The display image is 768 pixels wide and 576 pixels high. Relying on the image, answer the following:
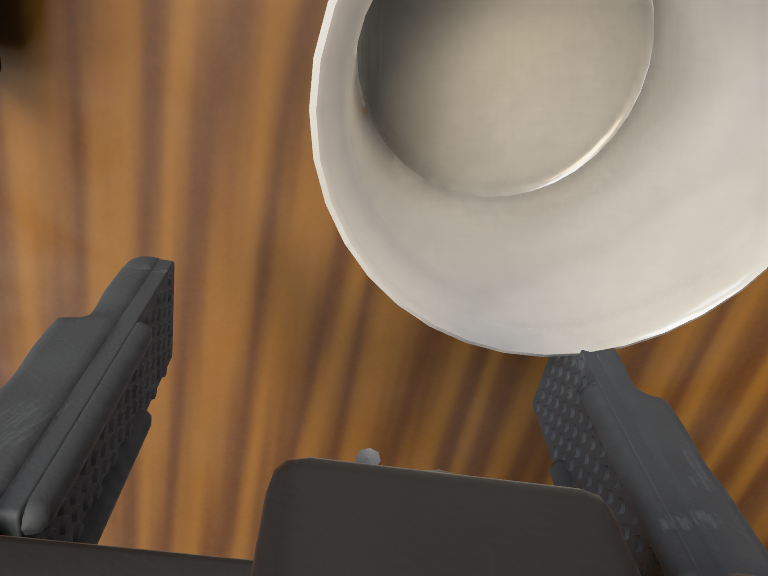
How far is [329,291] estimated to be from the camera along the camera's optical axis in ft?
0.78

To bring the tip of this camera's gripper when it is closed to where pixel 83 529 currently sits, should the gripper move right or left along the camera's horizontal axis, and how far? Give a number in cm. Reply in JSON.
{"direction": "left", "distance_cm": 4.6}

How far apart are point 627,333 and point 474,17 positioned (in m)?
0.11

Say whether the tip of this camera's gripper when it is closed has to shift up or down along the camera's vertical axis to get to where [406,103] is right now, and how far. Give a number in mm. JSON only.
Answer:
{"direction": "up", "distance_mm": 72}

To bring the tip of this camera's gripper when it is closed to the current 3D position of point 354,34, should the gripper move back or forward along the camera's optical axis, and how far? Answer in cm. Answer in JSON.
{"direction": "back", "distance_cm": 4.2}

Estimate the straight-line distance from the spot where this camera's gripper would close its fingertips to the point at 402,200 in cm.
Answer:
4.1

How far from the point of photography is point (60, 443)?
0.302ft

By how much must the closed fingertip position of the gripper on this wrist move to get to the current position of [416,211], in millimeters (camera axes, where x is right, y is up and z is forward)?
(14, 34, 18)

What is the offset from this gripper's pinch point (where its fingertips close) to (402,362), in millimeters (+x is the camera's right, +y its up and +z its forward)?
(12, -18, 97)

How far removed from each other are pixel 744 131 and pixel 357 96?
0.10m

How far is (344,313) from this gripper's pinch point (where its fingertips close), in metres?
0.09

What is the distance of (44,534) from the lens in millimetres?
90

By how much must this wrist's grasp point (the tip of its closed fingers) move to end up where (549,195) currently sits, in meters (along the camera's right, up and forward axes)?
(0.060, 0.043, 0.049)

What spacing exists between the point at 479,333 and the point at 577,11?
11.2cm

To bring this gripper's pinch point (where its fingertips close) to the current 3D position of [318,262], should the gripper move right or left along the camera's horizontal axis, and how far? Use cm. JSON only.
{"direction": "left", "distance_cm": 2.0}

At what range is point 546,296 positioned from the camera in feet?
0.51

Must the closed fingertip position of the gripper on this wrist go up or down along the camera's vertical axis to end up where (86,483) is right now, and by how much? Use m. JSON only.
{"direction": "down", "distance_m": 0.020}

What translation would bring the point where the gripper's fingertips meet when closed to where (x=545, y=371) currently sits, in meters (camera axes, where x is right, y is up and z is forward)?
(0.047, -0.009, 0.005)

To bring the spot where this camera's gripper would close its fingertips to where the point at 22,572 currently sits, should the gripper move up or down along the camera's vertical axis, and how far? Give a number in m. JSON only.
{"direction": "down", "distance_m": 0.016}

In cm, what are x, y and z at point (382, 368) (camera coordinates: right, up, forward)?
(-0.1, -3.3, 25.6)
